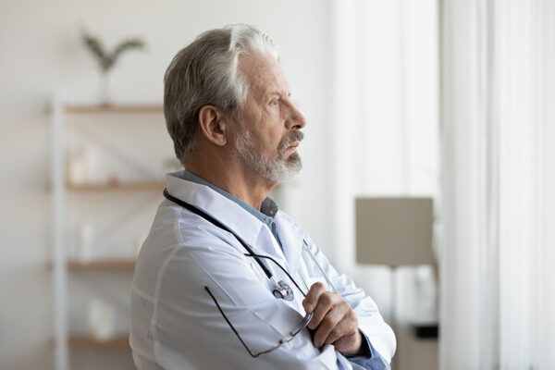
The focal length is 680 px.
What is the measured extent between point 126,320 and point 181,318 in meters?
3.18

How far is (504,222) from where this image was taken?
1930mm

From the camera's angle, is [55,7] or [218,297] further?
[55,7]

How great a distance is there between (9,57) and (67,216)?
102 centimetres

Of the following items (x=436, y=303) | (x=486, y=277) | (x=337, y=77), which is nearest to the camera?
(x=486, y=277)

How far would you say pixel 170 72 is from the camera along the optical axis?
55.9 inches

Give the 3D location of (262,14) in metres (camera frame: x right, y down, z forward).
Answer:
(-0.09, -1.03, 4.14)

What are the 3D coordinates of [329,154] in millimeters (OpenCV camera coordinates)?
(317, -188, 4141)

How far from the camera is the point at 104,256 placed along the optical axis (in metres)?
4.16

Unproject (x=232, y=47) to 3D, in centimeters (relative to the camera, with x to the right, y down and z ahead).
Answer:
(-9, -28, 140)

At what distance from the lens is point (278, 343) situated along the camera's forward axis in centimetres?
112

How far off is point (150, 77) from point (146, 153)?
460mm

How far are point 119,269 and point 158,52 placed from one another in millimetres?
1342

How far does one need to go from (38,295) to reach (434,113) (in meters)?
2.59

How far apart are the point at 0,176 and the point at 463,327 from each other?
10.00 feet

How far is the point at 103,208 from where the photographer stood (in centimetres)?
415

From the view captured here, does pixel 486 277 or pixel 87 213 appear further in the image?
pixel 87 213

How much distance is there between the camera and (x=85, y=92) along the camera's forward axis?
415cm

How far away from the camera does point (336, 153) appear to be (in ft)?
12.7

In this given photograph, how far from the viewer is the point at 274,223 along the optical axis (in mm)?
1497

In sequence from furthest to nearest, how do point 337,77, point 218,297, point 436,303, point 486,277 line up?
point 337,77 > point 436,303 > point 486,277 > point 218,297

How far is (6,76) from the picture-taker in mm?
4129

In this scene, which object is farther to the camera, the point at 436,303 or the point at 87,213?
the point at 87,213
